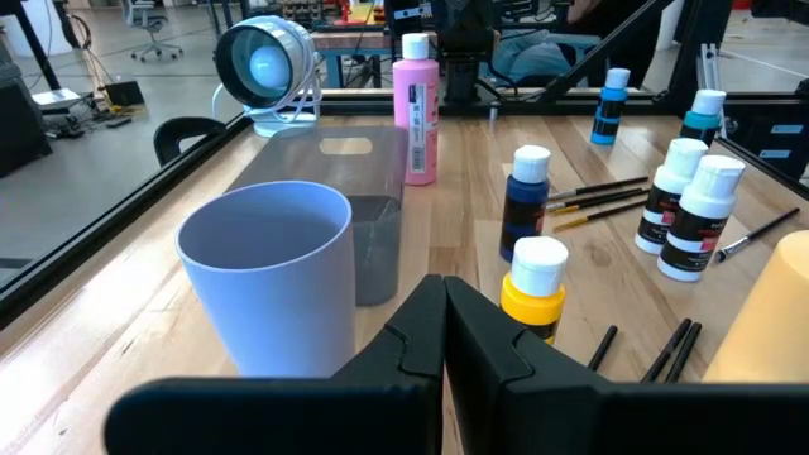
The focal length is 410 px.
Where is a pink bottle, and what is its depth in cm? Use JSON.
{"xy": [417, 68], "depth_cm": 42.9}
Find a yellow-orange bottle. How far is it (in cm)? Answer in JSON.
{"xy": [532, 297], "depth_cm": 21.2}
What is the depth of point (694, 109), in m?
0.46
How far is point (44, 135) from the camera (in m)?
3.18
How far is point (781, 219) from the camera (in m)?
0.41
